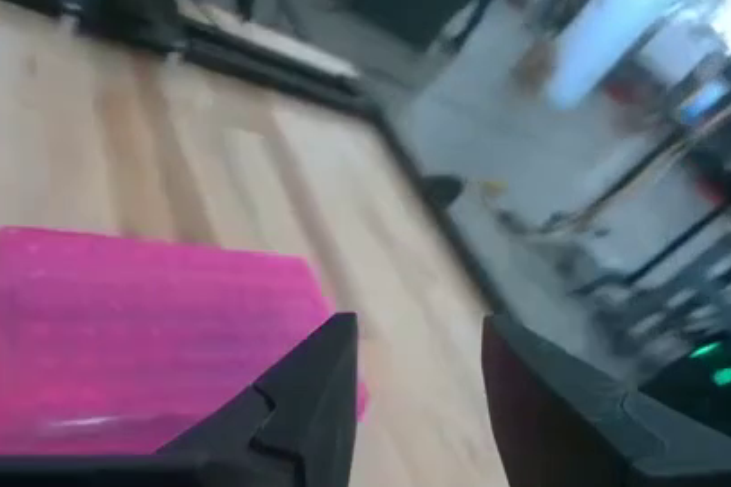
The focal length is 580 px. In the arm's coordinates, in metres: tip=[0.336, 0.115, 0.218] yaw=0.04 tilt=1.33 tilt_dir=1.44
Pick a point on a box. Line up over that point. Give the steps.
Box: pixel (132, 340)
Spot straight below the gripper: below the picture
Error right in the picture ≈ -0.027 m
Error up in the picture ≈ 0.121 m
Picture right, in the arm's axes = (cos(yaw), sin(yaw)) = (cos(0.04), sin(0.04)) = (0.999, 0.040)
Picture up, in the arm's axes = (-sin(yaw), cos(yaw)) = (-0.040, 0.999)
Move = error right × picture right + error up × picture up = -0.027 × (0.999, 0.040) + 0.121 × (-0.040, 0.999) = (-0.032, 0.120) m
Goal = tip + move = (0.336, 0.115) + (-0.032, 0.120) = (0.304, 0.235) m
Length of the move = √((-0.032)² + 0.120²) = 0.124 m
Lined up before the move (within 0.02 m)? 0.124 ≥ 0.02, so no
